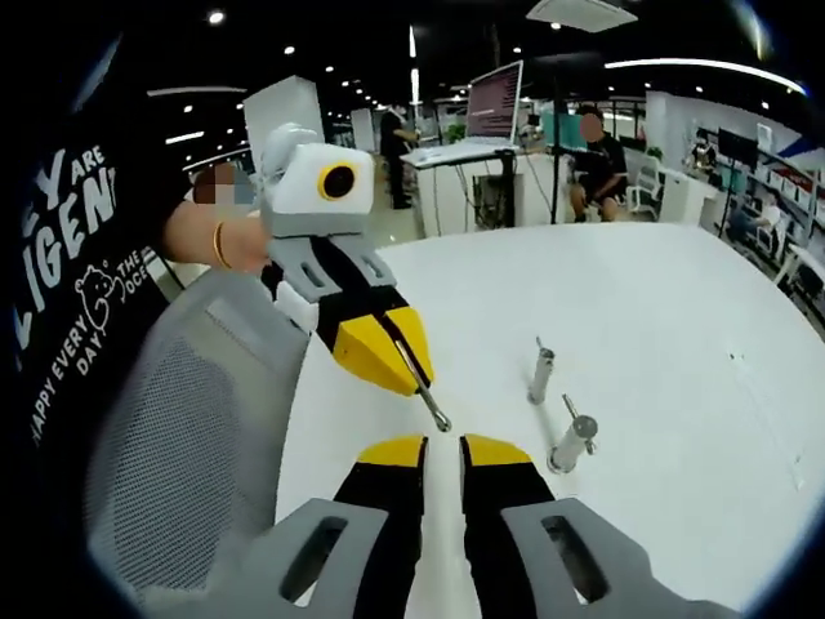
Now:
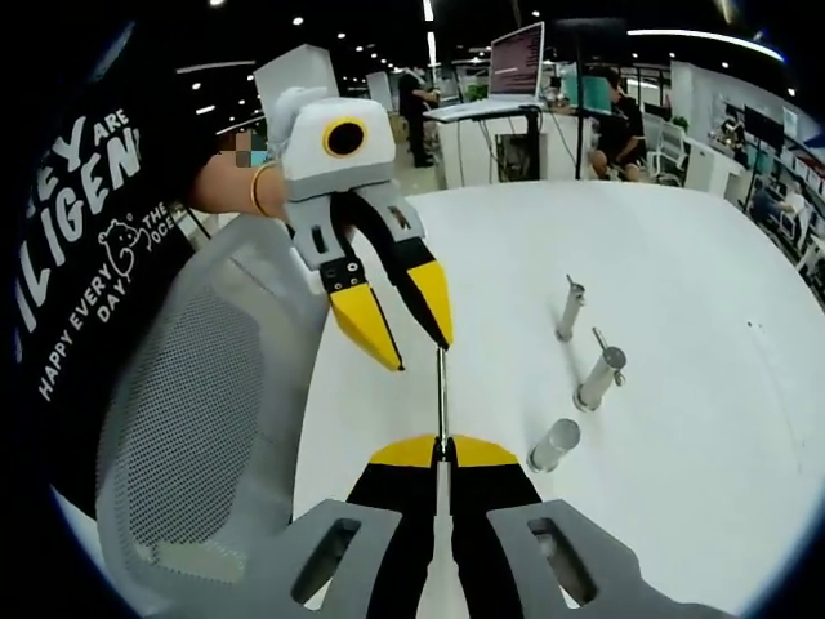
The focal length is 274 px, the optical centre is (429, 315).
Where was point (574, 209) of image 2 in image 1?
[548, 257]
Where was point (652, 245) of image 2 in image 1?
[629, 289]
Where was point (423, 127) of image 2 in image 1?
[403, 167]
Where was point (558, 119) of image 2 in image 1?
[534, 160]
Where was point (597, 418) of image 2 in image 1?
[571, 477]
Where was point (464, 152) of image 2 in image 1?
[440, 198]
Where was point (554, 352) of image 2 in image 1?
[527, 413]
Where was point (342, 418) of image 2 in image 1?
[316, 481]
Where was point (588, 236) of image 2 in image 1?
[563, 286]
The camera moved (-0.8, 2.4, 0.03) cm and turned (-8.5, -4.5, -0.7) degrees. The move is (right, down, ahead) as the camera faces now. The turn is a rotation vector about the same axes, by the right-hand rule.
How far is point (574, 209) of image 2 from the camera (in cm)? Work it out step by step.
Same point in image 1: (548, 257)
Lens distortion: too large to triangulate
Depth ≈ 41.9 cm
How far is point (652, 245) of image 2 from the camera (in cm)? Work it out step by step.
Same point in image 1: (629, 289)
Lens distortion: too large to triangulate
Depth ≈ 32.2 cm
